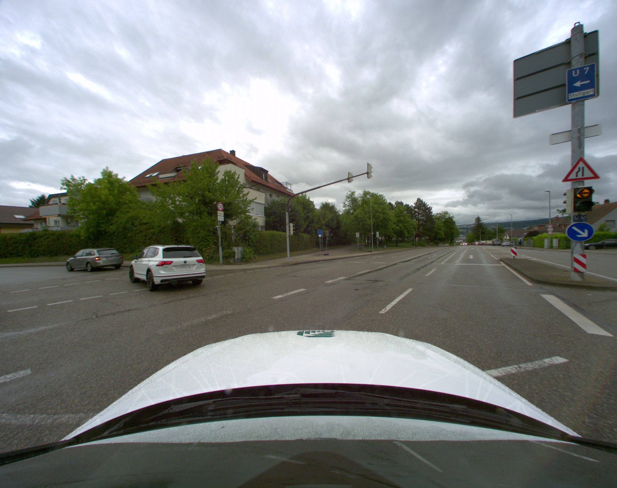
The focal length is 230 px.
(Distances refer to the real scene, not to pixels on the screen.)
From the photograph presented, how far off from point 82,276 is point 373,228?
126 feet

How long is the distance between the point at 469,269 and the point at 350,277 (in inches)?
251

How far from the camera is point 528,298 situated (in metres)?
5.77

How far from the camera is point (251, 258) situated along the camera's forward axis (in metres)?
18.6

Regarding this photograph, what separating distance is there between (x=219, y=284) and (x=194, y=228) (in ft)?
32.2

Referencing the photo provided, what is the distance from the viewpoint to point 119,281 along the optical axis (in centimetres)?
1053

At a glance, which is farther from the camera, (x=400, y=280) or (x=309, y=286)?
(x=400, y=280)

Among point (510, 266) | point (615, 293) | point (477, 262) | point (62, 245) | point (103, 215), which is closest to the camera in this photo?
point (615, 293)

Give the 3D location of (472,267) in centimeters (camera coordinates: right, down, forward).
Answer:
(846, 131, 1222)

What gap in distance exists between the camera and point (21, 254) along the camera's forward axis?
26.8 metres

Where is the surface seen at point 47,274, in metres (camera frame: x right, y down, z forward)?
(-16.19, 1.91, 14.10)

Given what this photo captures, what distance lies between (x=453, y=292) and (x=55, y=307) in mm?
10999

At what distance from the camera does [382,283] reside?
844 cm

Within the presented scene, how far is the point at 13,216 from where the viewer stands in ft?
144

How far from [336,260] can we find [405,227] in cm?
3939

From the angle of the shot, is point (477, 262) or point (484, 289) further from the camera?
point (477, 262)

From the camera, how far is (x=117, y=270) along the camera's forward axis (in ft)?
48.1

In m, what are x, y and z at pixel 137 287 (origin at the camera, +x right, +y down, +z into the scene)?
(-6.83, 1.73, 8.97)

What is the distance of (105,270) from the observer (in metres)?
15.2

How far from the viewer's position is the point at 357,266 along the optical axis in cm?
1473

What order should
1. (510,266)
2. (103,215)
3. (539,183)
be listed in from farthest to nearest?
(103,215)
(510,266)
(539,183)

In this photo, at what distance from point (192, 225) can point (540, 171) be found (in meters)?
19.2

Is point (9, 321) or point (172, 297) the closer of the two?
point (9, 321)
